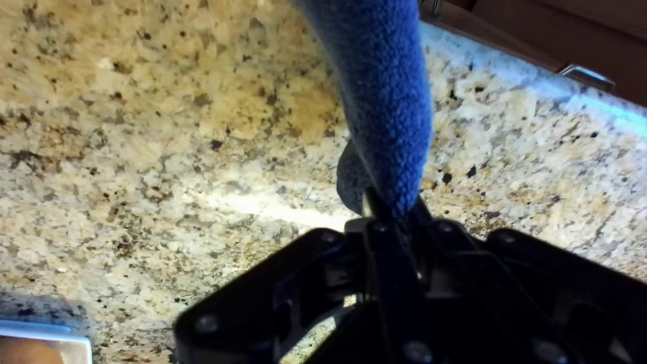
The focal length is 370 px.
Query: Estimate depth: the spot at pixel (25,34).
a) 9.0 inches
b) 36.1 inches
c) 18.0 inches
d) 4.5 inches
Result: a) 9.0 inches
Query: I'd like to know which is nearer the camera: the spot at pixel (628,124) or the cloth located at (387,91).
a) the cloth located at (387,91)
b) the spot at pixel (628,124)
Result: a) the cloth located at (387,91)
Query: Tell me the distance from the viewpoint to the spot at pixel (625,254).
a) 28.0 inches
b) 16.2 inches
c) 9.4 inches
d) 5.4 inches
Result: b) 16.2 inches
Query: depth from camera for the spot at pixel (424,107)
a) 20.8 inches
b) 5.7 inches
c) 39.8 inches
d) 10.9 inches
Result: b) 5.7 inches
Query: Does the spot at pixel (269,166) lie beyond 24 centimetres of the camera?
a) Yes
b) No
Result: a) Yes
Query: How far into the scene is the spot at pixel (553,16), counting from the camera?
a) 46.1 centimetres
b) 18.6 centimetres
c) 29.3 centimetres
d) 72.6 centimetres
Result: d) 72.6 centimetres
